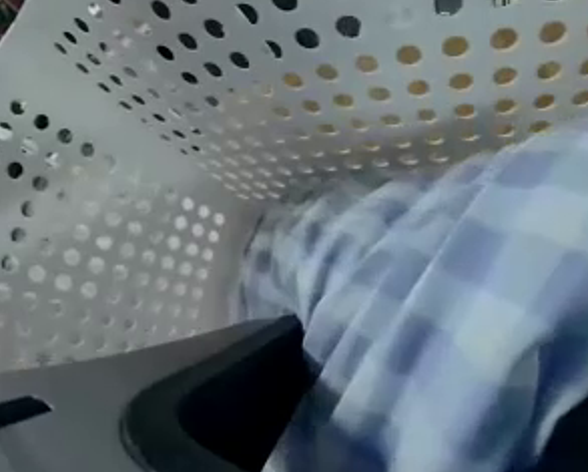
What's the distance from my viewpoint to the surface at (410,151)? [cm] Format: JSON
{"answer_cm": 12.0}

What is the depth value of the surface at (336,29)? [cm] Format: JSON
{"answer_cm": 8.1}

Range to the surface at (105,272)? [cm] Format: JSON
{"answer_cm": 19.2}

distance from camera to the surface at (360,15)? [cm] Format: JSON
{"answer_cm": 6.9}

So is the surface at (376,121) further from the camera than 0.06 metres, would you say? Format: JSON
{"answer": true}

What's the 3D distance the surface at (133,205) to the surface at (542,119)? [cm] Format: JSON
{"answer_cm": 23.2}

